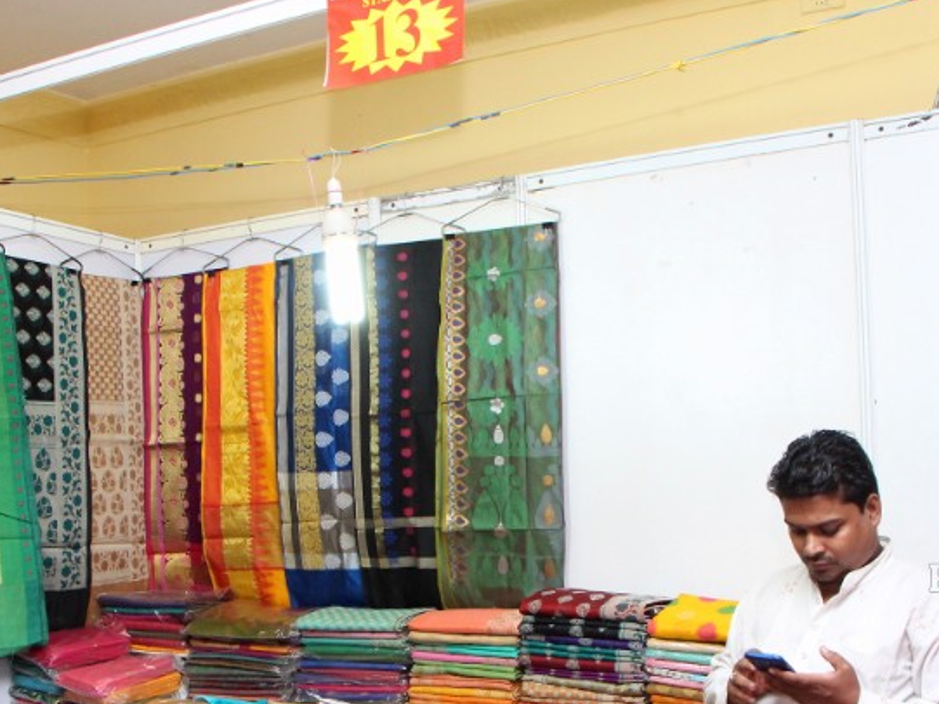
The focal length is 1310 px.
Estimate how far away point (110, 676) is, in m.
4.129
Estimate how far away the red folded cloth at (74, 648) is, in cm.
424.2
